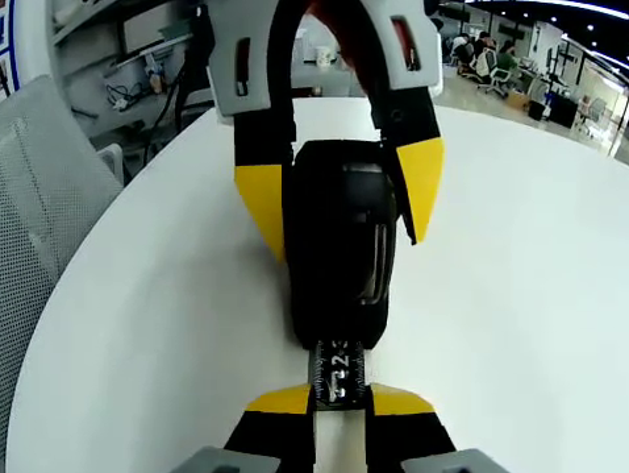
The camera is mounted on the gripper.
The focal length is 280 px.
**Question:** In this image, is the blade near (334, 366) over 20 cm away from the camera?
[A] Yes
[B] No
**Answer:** B

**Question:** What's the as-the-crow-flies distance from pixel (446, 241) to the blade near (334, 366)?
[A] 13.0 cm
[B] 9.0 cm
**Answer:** A

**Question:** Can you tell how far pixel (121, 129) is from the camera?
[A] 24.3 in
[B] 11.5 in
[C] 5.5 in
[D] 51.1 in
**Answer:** D

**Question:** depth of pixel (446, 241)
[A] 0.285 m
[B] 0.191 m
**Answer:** B

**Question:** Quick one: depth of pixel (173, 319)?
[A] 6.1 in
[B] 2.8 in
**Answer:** A

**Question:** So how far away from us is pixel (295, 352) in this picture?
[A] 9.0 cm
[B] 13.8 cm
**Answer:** B

